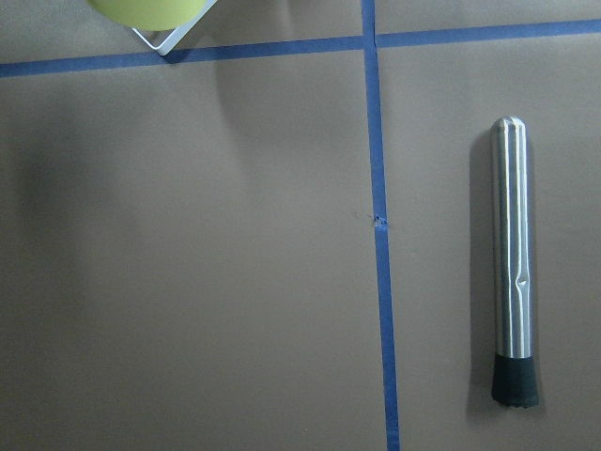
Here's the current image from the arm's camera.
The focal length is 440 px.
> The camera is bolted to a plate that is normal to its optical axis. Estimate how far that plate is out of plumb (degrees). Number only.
87
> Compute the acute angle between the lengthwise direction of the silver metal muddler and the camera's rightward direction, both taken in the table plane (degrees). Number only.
89
